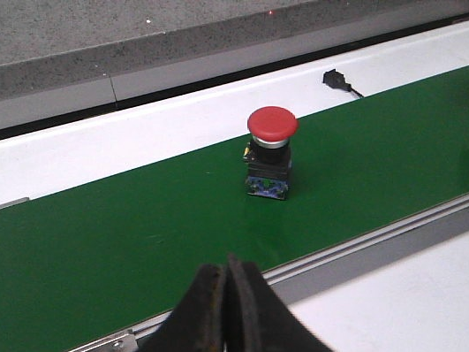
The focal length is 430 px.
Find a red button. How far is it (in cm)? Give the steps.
Pixel: (271, 123)
Endpoints: (247, 124), (298, 124)
Size in the image = 298 − 247 = 51 px
Actual size ≈ 3.6 cm
Distance from the camera = focal length × actual size / size in the image = 430 × 3.6 / 51 = 30.4 cm
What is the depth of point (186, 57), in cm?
55.0
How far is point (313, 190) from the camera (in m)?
0.38
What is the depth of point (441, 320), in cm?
36.6
